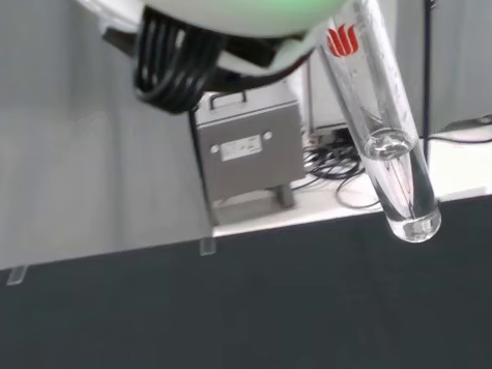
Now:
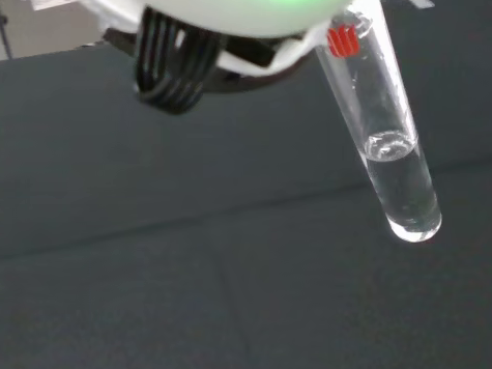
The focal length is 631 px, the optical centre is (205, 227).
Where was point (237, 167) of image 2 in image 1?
[462, 351]
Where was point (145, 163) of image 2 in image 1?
[368, 340]
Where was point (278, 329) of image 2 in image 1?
out of view
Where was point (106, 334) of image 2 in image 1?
out of view
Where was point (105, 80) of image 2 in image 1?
[322, 254]
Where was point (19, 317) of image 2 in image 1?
out of view
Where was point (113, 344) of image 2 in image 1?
out of view
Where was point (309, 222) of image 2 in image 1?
out of view
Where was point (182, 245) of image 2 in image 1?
out of view
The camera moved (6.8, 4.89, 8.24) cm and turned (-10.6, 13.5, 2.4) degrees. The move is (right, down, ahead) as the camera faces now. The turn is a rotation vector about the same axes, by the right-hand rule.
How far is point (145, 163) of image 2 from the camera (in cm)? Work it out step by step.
In image 1: (368, 340)
Lens distortion: small
With the camera's turn undone = (368, 340) rotated by (10.6, -13.5, -2.4) degrees = (216, 216)
Shift in x = 216 - 145 = 71 px
Pixels from centre = 216 - 205 = 11 px
Depth = (focal length * move right - pixels from centre * move ahead) / shift = (631 * 6.8 - 11 * 8.24) / 71 = (4290.8 - 90.64) / 71 = 4200.16 / 71 = 59.2 cm
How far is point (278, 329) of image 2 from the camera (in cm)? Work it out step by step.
In image 1: out of view, so can't triangulate
Depth by eye ~ 45.3 cm
